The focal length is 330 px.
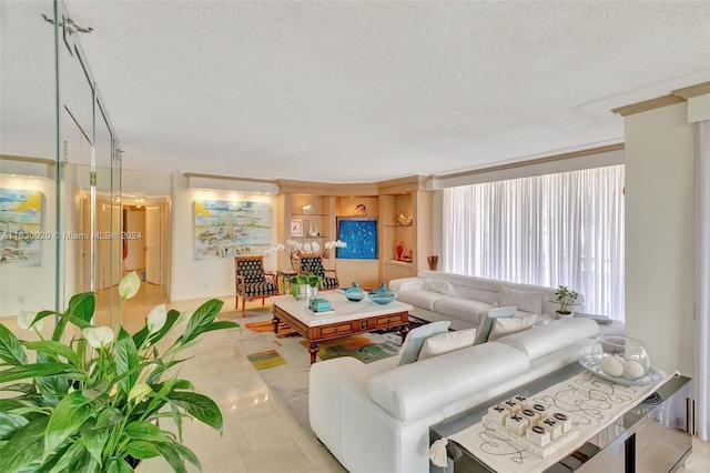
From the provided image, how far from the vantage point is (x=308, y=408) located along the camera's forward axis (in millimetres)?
2621

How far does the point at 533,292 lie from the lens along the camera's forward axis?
4457mm

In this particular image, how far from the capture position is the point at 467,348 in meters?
2.11

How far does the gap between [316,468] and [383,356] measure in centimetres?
180

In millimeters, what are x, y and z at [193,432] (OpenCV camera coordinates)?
(-1216, 1475, 2484)

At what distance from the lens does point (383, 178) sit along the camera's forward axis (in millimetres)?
6953

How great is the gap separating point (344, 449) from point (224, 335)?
318 cm

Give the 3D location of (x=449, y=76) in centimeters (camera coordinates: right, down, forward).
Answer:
(65, -110, 226)

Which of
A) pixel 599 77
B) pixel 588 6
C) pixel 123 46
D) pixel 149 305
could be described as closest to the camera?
pixel 588 6

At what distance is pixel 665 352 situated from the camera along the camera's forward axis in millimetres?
2607

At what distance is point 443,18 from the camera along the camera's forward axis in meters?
1.64

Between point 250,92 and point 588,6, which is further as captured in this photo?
point 250,92

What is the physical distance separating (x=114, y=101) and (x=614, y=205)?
18.2 ft

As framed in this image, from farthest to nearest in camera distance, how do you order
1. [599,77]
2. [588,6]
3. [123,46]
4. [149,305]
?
1. [149,305]
2. [599,77]
3. [123,46]
4. [588,6]

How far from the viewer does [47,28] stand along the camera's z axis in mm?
1402

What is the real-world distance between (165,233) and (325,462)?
20.4ft

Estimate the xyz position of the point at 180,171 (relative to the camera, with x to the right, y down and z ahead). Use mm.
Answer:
(-3282, -1219, 6195)

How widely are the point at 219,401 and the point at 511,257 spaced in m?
4.70

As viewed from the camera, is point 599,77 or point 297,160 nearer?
point 599,77

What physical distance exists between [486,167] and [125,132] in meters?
5.10

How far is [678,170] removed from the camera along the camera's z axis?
2527mm

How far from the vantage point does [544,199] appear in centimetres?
501
